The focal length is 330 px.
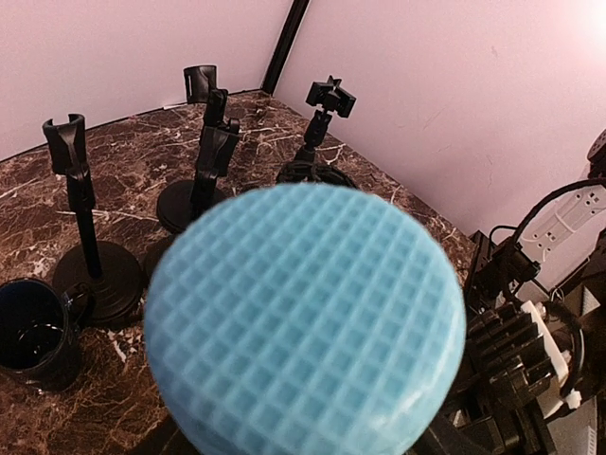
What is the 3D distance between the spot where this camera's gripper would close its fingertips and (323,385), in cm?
4.8

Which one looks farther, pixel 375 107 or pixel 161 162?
pixel 375 107

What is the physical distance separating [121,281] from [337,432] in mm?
346

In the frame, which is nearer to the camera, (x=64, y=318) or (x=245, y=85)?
(x=64, y=318)

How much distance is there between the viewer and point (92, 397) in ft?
0.804

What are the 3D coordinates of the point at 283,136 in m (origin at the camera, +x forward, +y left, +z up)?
(0.712, 0.026, 0.206)

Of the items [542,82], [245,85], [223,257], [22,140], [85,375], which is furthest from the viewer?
[245,85]

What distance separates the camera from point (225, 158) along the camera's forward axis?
30.6cm

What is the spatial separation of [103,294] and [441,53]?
0.792 m

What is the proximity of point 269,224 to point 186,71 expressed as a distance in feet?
1.139

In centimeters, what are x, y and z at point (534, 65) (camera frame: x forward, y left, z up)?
(51.1, -52.1, 35.4)

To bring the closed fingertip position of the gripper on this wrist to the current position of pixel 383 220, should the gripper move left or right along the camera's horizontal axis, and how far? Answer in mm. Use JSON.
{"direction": "right", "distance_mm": 18}

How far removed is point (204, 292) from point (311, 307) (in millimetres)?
21

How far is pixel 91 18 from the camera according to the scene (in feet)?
1.260

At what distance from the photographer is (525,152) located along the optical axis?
60.5 centimetres

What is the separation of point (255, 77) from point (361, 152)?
37.3cm

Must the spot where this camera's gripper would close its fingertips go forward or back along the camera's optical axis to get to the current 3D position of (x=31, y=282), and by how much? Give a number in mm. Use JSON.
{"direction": "forward", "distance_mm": 127}

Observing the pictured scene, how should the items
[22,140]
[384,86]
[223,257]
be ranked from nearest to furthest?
[223,257]
[22,140]
[384,86]

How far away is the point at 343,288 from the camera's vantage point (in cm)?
6.4

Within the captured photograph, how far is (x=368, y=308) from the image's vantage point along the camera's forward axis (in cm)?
6.1

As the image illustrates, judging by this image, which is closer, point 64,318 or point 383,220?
point 383,220

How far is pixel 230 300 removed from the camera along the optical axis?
0.061 m

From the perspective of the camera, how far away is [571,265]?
2.068ft

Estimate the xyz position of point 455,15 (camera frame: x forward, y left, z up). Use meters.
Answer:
(0.564, -0.364, 0.482)

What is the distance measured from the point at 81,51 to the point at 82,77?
50mm

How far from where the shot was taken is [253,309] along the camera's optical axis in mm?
61

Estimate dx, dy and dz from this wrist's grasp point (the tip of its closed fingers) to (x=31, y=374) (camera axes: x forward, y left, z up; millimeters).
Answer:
(84, 207, -59)
